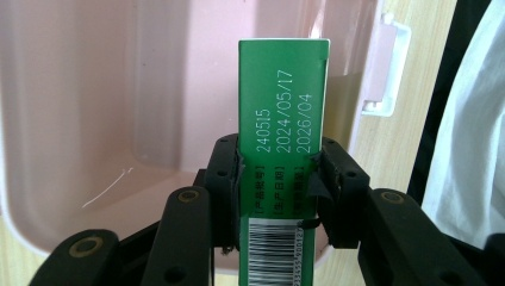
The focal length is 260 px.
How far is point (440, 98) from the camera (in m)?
0.320
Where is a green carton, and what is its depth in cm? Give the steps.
Position in the image: (284, 148)
Edge pixels: (238, 160), (317, 163)
Span in pixels = sqrt((317 - 238)^2 + (163 - 160)^2) = 79 px
Real span ≈ 2.8 cm
Distance = focal length * real span / span in pixels = 260 * 2.8 / 79 = 9.2 cm
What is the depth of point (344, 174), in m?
0.078
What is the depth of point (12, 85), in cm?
11.9
